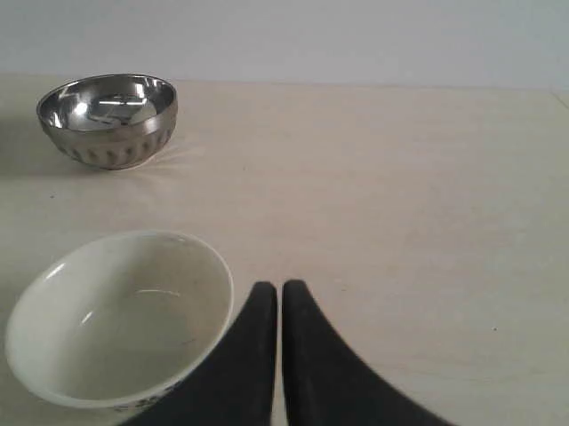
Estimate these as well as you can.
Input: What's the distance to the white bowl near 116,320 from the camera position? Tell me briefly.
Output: I'd say 307 mm.
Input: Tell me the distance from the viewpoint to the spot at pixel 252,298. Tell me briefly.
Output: About 104 mm from the camera.
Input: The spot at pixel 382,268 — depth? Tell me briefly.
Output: 358 mm.
